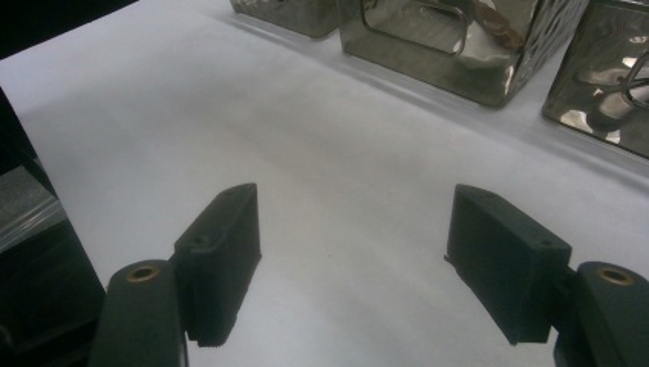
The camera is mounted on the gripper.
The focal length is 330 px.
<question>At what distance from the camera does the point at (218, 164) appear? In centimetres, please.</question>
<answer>23.9 cm from the camera.</answer>
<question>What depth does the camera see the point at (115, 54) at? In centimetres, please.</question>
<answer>37.3 cm, roughly.</answer>
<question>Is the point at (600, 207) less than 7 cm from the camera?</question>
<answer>No.</answer>
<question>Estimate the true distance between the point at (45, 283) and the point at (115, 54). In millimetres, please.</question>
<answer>Estimated: 249 mm.</answer>
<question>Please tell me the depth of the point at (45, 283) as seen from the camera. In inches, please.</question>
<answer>About 11.5 in from the camera.</answer>
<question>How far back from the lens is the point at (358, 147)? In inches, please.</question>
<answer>I'd estimate 9.0 in.</answer>
